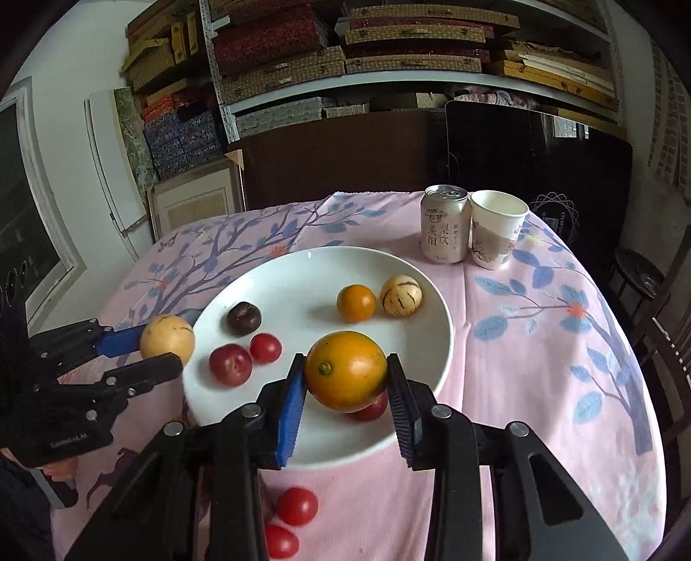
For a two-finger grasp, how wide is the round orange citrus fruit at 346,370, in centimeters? 3.4 cm.
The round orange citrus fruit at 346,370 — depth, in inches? 3.9 in.
